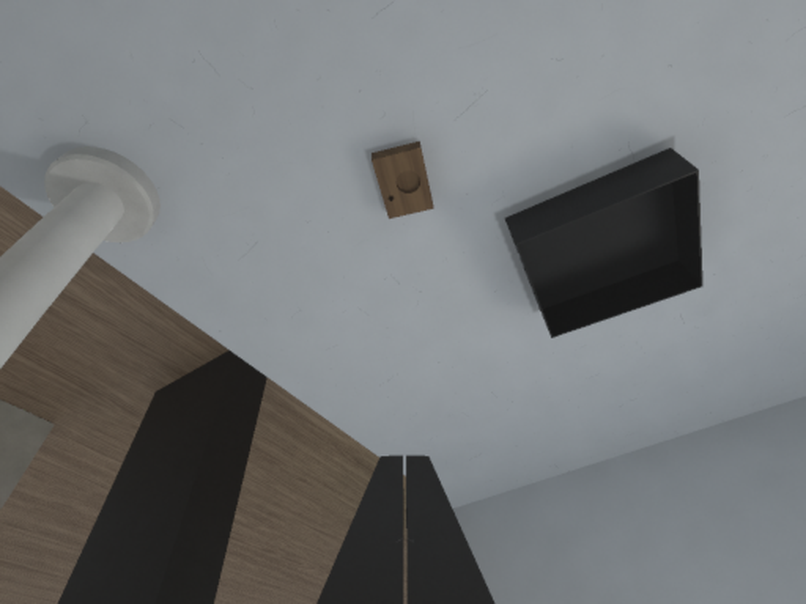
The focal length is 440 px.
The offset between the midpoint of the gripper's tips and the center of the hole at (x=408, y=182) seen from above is 7.0 cm.
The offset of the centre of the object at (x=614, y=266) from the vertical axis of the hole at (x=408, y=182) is 22.2 cm.
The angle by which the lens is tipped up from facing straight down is 41 degrees.
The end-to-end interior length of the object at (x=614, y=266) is 16.0 cm.
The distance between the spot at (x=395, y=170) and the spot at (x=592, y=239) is 23.2 cm.
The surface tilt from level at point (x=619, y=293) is 90 degrees.
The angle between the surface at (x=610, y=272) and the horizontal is 0 degrees.
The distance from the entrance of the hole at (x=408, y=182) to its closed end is 0.6 cm.
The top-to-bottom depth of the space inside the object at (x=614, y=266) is 4.7 cm.
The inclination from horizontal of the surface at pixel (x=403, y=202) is 1 degree.
